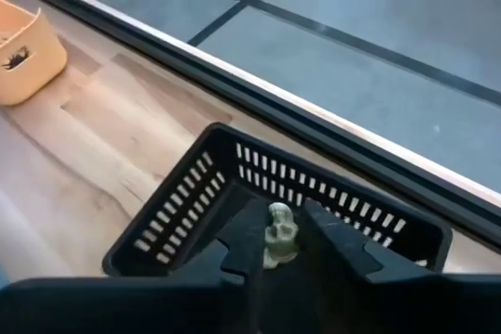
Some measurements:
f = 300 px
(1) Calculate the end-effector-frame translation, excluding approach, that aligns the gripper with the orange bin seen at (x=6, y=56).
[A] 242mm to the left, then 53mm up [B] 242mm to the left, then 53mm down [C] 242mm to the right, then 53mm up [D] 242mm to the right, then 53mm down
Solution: [A]
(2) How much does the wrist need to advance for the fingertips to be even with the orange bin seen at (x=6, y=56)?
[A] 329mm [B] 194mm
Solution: [B]
